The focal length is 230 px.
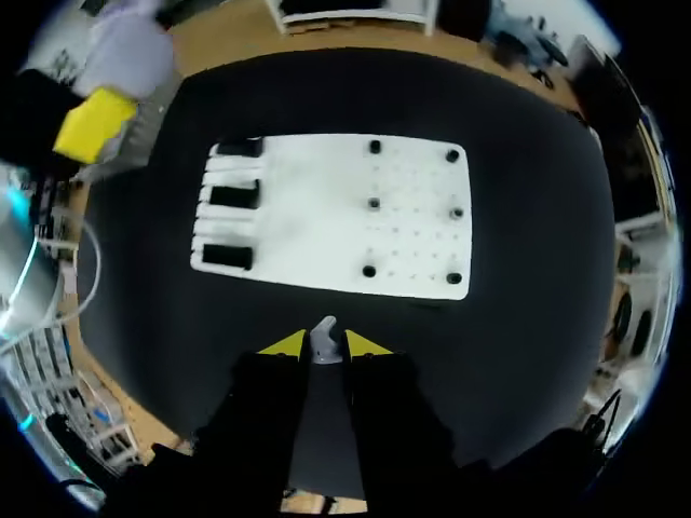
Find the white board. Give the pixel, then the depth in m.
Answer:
(323,233), 0.212 m

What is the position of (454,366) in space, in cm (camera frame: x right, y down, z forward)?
(12.6, 12.0, 19.1)

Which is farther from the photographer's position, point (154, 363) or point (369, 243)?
point (154, 363)

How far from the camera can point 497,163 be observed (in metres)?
0.197

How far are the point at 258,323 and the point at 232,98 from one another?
0.999 ft

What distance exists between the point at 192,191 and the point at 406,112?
27.6 centimetres

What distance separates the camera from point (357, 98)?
0.739 feet

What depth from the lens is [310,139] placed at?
0.725 ft

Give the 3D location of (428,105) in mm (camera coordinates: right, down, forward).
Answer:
(113, -173, 213)

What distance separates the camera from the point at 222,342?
8.85 inches

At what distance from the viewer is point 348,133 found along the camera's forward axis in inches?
8.78

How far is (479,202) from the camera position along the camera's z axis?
0.651ft

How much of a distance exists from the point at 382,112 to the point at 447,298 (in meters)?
0.209

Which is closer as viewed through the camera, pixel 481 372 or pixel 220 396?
pixel 481 372

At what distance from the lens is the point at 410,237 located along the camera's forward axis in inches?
7.92

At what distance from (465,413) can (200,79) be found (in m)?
0.650

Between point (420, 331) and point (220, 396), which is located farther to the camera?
point (220, 396)

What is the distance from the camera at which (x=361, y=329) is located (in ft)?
0.680
